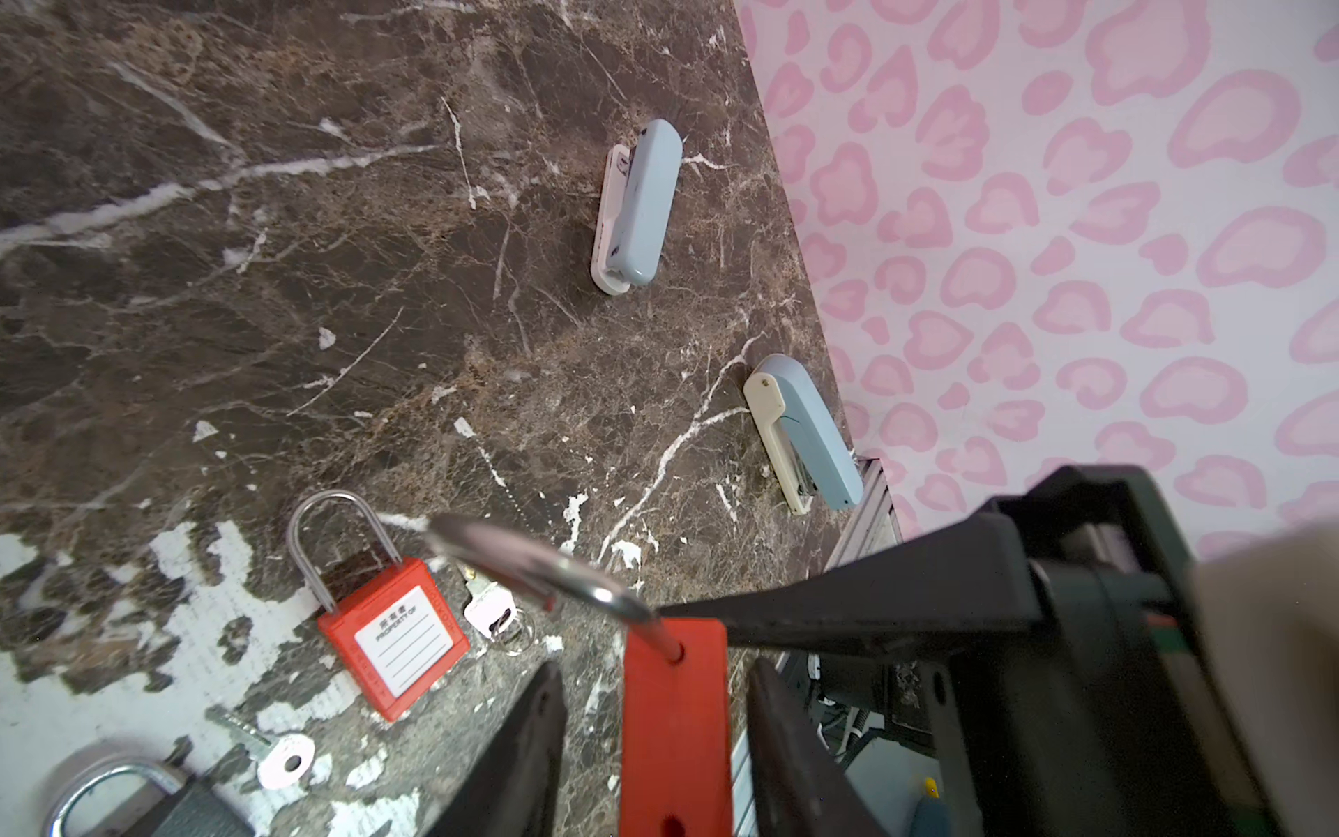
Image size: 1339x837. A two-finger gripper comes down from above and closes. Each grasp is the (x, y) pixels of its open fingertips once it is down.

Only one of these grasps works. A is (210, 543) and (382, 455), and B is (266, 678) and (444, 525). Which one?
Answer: B

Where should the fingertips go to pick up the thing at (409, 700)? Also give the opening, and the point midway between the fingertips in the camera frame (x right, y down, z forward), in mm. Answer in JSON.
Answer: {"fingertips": [[284, 649], [432, 542]], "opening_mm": 62, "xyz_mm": [-118, 67, 195]}

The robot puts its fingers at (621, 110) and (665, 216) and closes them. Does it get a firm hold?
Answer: Yes

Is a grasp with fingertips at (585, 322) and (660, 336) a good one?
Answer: No

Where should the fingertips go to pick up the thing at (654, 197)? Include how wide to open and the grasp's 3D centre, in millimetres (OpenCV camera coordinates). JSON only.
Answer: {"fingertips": [[582, 238], [645, 289]], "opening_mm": 58, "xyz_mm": [-24, -95, 312]}

